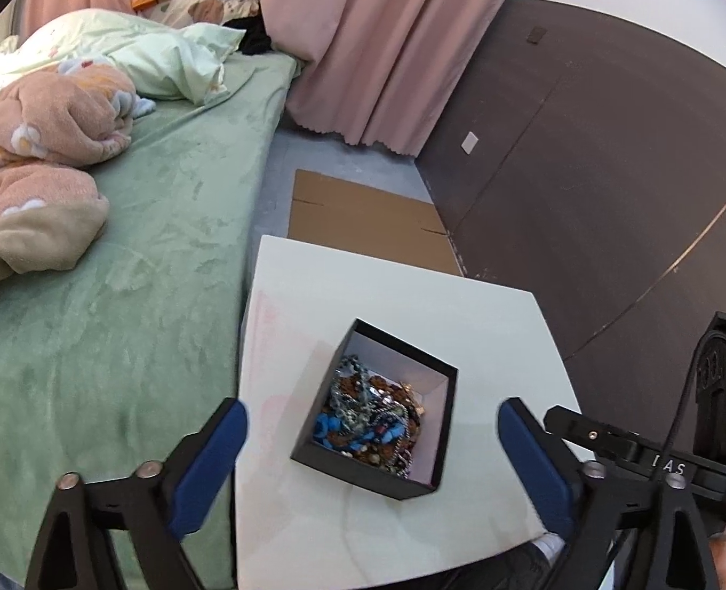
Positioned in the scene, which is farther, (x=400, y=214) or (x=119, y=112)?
(x=400, y=214)

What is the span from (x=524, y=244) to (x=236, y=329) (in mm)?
958

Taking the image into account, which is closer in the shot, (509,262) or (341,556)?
(341,556)

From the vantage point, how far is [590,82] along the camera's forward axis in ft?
2.258

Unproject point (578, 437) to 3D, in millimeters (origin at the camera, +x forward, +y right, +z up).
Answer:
(156, 132, -87)

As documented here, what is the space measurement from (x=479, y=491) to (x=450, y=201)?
134.4 centimetres

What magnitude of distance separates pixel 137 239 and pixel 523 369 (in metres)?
0.501

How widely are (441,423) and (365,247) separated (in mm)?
949

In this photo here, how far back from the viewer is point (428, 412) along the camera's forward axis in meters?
0.292

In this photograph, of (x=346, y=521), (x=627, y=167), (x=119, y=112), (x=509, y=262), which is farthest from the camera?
(x=509, y=262)

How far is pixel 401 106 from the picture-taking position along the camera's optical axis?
146.4cm

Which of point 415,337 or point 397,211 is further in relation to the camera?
point 397,211

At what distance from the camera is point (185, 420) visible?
0.220 metres

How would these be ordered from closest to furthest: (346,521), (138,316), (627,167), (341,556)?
1. (341,556)
2. (346,521)
3. (138,316)
4. (627,167)

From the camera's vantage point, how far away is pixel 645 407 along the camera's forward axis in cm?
50.0

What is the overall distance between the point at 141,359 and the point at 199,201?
23.2 cm

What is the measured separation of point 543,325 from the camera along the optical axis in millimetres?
471

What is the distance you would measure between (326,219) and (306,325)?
917 millimetres

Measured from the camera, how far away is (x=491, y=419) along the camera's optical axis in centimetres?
32.6

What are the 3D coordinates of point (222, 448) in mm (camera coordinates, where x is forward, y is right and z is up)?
(86, -44, -47)

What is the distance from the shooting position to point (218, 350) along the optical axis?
0.892ft

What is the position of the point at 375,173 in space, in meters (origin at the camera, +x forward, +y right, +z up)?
(1.559, 0.059, 0.604)

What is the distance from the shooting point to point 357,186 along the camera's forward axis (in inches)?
55.58
